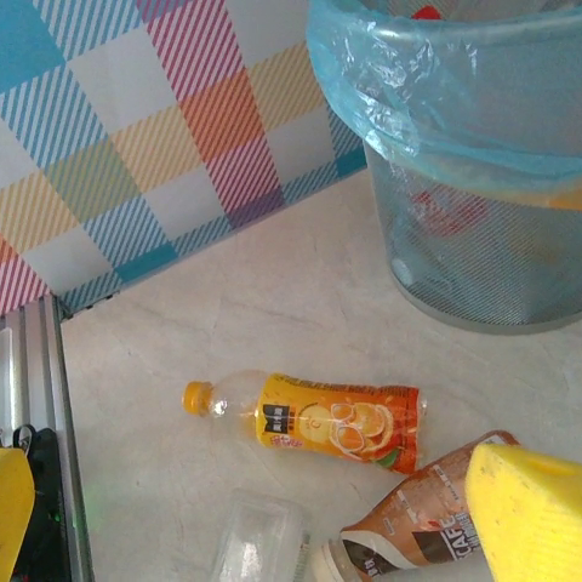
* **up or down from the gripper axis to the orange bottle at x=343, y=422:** Down.
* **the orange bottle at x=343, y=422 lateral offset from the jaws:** Right 7.5 cm.
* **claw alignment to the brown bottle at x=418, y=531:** Right 11.3 cm / down 20.1 cm.
